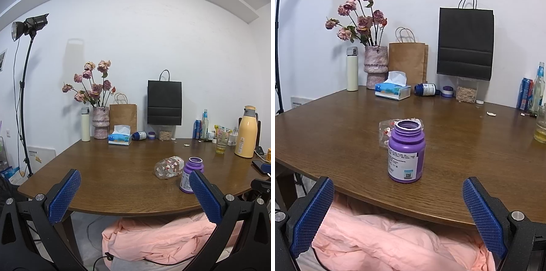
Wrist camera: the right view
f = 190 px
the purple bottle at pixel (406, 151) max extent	4 inches
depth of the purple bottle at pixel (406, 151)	12 inches
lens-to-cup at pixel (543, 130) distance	18 inches
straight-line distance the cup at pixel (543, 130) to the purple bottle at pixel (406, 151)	19 inches
